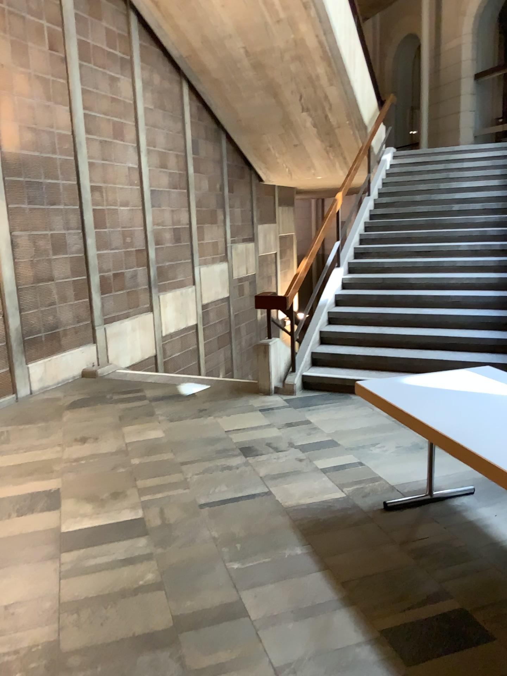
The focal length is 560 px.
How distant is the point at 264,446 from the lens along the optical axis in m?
4.04

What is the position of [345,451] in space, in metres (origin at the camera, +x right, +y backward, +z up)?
(0.65, -3.91, -0.84)

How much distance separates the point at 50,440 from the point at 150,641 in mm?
2411

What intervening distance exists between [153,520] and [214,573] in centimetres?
61

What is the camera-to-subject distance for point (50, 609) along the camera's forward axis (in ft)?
7.87

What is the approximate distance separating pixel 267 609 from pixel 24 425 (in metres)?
3.04

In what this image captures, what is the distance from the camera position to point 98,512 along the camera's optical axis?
320 cm

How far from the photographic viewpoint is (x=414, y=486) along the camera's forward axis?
3.38m

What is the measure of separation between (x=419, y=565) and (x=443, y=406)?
749mm

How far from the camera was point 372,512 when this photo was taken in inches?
122

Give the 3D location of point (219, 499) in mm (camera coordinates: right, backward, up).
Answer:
(-195, -3297, -992)

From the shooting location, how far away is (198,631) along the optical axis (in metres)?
2.24

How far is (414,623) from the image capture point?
7.37ft

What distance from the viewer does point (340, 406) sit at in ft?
15.9

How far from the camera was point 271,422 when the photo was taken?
450cm

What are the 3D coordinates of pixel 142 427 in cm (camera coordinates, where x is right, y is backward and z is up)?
(-87, -446, -77)

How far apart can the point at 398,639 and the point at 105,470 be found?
222cm
